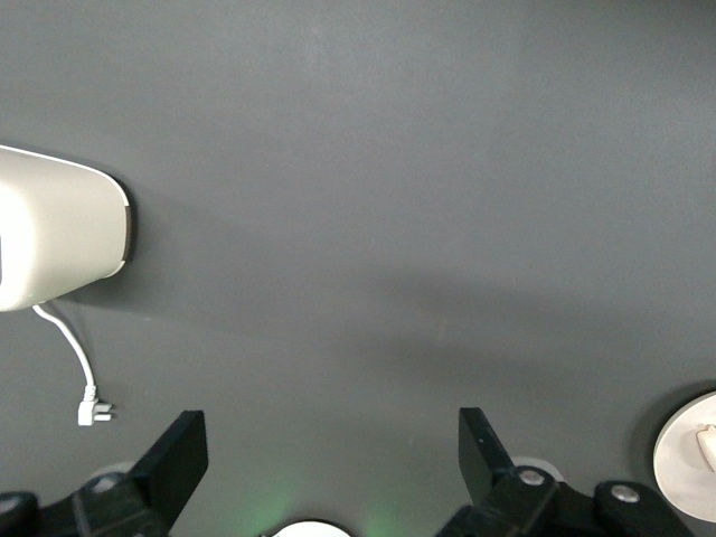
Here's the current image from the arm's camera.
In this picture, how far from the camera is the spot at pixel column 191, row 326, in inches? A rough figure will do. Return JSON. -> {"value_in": 22}
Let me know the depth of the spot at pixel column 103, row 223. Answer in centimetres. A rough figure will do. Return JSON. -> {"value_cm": 48}
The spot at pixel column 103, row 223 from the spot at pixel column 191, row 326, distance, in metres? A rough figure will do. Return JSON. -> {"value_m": 0.17}
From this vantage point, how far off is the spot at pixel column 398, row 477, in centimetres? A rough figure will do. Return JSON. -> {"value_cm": 61}
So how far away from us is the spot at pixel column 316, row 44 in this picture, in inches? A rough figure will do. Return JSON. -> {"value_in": 18}
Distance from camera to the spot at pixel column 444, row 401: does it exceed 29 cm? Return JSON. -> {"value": true}
